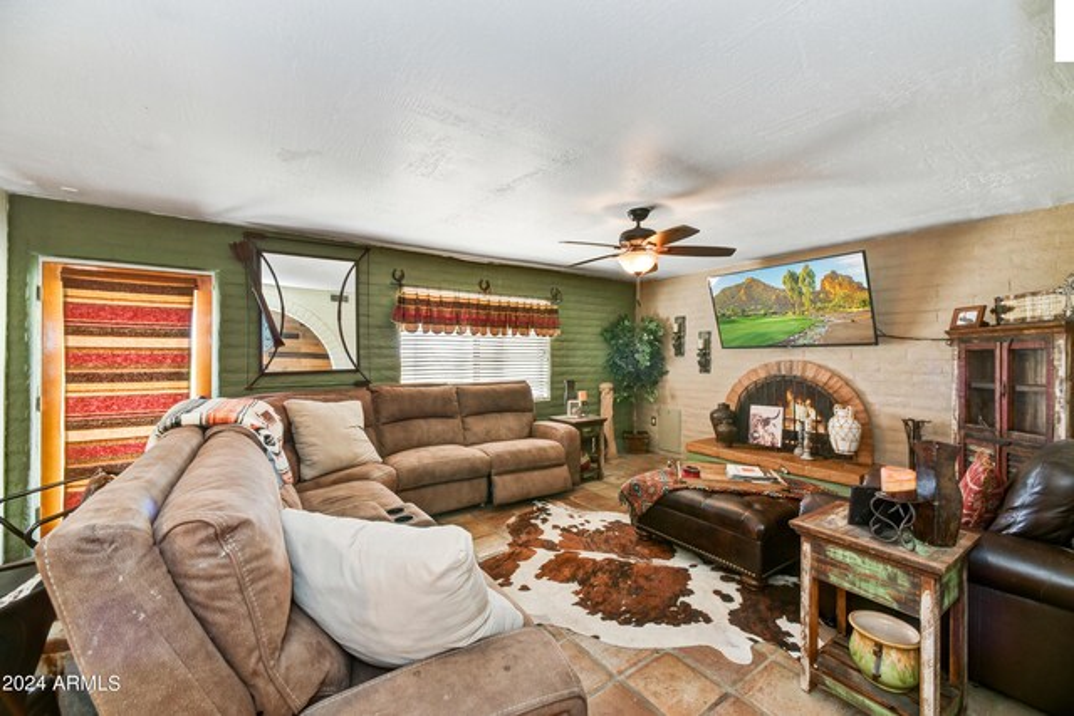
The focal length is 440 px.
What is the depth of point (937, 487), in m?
1.551
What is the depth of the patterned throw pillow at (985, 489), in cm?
189.6
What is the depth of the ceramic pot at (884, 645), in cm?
158.4
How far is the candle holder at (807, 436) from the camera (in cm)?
419.1
